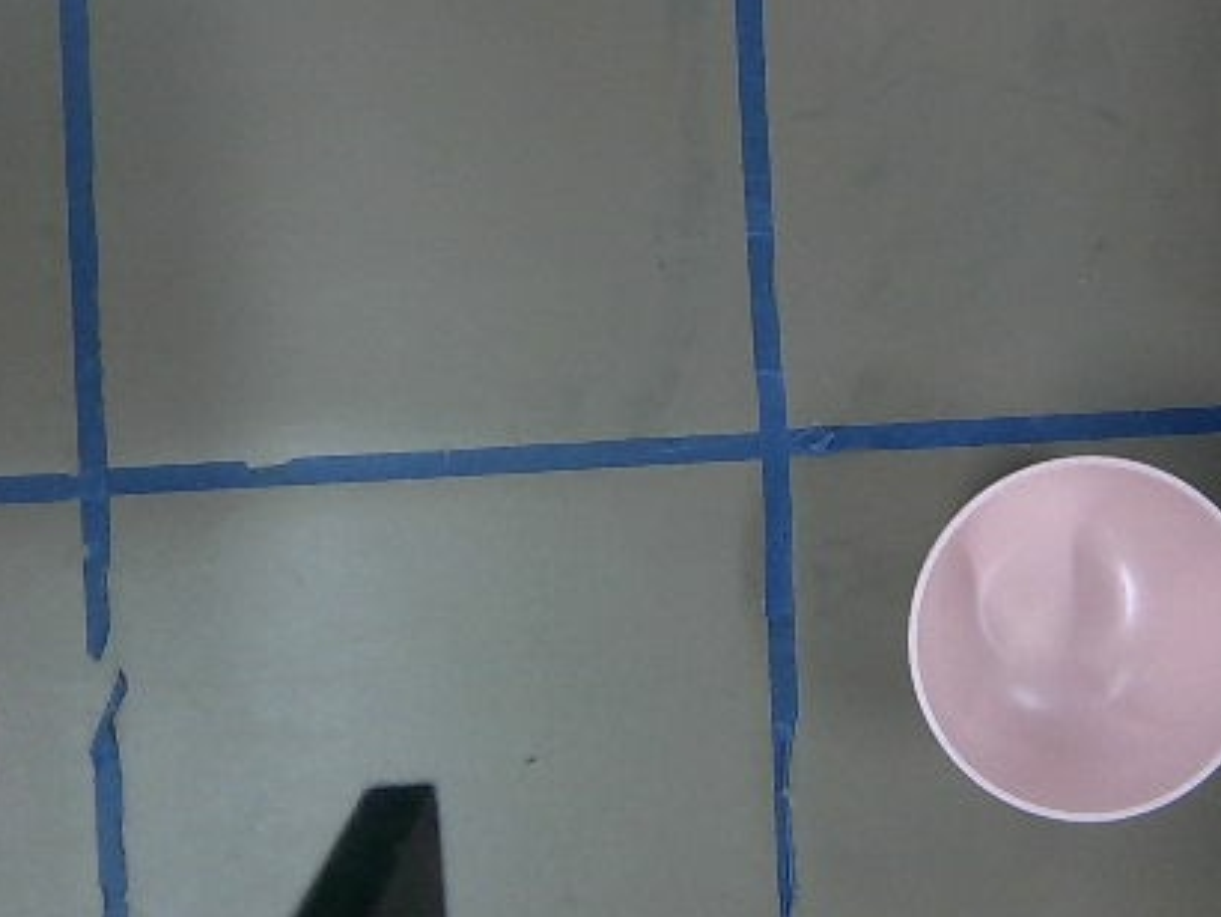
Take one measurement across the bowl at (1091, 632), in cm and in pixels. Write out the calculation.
Physical size ~ 12.5 cm
Edge pixels: (1089, 457), (1089, 820)
Size in pixels = 820 - 457 = 363 px
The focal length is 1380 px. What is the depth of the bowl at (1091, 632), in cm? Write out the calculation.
Distance = focal length * physical size / size in pixels = 1380 * 12.5 / 363 = 47.5 cm
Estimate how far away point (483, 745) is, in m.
0.501
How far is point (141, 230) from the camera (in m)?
0.497
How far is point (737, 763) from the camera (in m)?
0.505
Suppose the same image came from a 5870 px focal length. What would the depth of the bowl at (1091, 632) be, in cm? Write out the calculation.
Distance = focal length * physical size / size in pixels = 5870 * 12.5 / 363 = 202.1 cm
